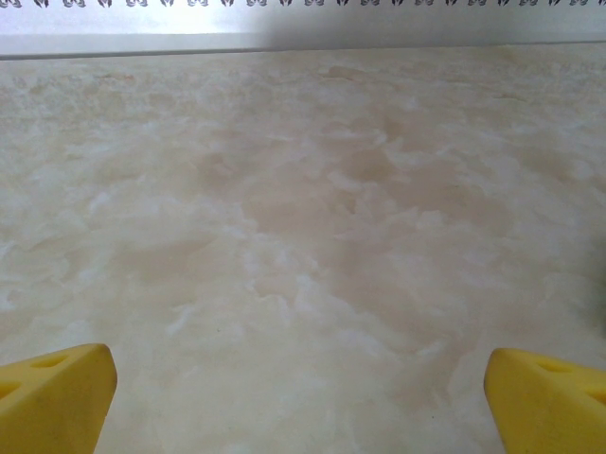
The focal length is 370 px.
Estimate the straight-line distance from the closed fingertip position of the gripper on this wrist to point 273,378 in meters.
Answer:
0.07

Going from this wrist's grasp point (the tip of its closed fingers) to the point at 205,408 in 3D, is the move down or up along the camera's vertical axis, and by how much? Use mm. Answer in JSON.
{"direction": "down", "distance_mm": 39}

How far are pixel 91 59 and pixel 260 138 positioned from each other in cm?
22.2

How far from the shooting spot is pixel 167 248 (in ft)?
0.68

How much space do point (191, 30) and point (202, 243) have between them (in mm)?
292

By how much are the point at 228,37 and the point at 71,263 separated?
308 millimetres

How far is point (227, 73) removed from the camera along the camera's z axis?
35.4 cm

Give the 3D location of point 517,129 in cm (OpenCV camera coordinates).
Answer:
(18.0, -8.2, 30.0)

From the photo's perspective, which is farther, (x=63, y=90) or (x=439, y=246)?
(x=63, y=90)

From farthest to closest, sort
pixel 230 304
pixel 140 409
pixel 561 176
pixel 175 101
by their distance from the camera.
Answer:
pixel 175 101 > pixel 561 176 > pixel 230 304 > pixel 140 409

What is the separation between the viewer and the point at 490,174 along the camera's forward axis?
260 millimetres

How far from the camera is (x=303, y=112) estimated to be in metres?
0.31

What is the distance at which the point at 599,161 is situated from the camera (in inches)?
10.75

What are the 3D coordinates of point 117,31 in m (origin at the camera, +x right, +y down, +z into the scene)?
(-0.187, -0.208, 0.385)

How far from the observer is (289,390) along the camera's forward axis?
157mm

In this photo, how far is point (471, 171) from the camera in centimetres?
26.1

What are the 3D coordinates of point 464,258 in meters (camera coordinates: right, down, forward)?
(0.094, 0.016, 0.208)

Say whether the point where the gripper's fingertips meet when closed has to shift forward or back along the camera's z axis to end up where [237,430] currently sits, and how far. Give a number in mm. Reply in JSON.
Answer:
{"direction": "forward", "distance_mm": 52}

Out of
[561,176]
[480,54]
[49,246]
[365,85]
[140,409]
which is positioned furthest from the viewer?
[480,54]

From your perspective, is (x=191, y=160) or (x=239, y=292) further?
(x=191, y=160)

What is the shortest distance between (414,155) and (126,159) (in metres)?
0.21

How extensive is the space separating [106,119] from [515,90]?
1.190 ft

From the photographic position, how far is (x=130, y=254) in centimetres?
20.4

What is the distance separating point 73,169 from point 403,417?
25.0 centimetres

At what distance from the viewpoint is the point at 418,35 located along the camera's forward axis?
0.42 metres

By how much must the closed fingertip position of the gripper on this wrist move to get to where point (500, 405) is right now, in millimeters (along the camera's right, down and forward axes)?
(48, 8, -5)

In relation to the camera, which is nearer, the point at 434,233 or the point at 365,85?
the point at 434,233
